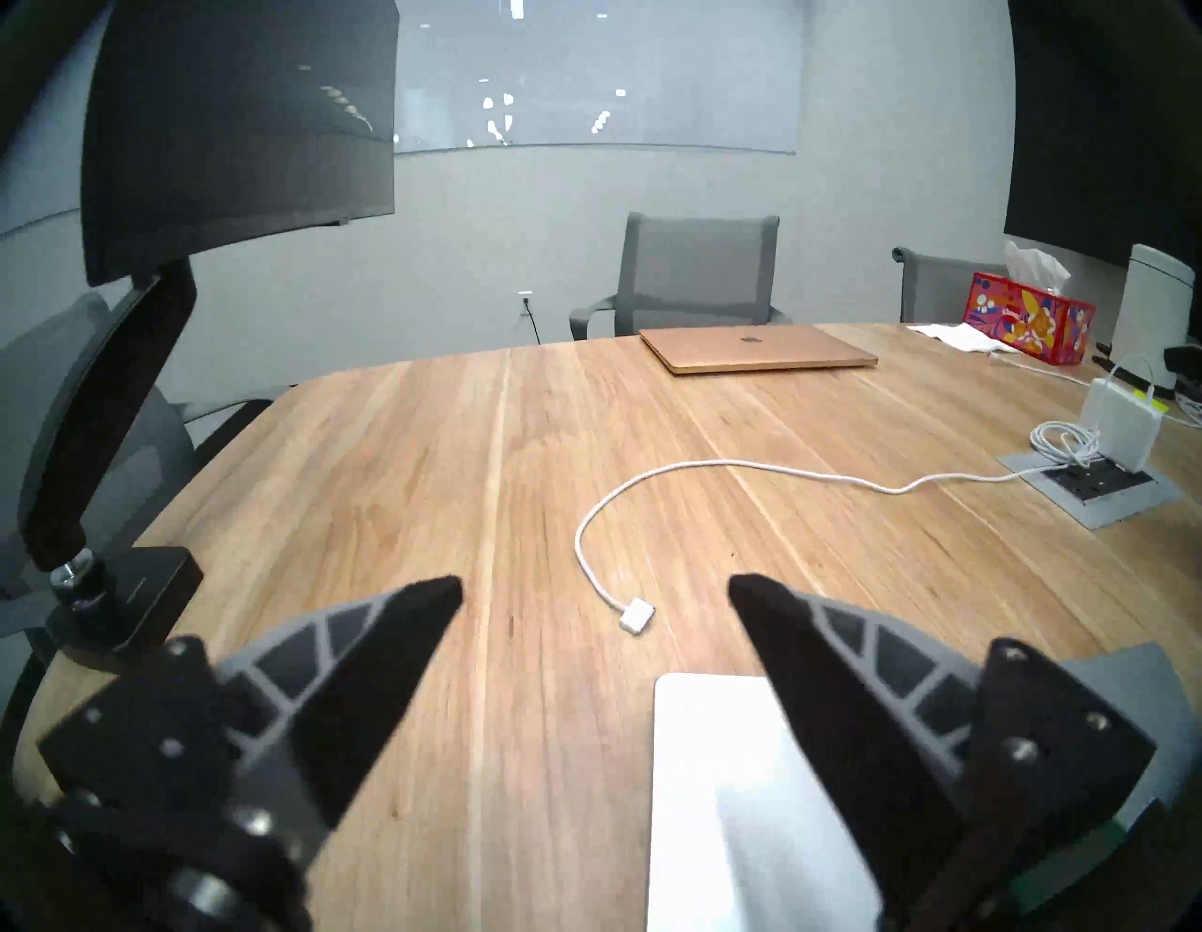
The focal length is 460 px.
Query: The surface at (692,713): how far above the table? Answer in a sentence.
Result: Its height is 0.6 in.
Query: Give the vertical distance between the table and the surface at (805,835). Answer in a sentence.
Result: It's 0.6 in up.
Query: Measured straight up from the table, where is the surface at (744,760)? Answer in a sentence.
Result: Its height is 0.6 in.
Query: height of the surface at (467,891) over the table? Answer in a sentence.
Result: Its height is 0.0 in.
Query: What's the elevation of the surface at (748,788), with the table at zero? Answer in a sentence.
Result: Its height is 0.6 in.
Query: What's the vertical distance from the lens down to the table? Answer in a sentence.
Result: The camera is at 8.0 in.
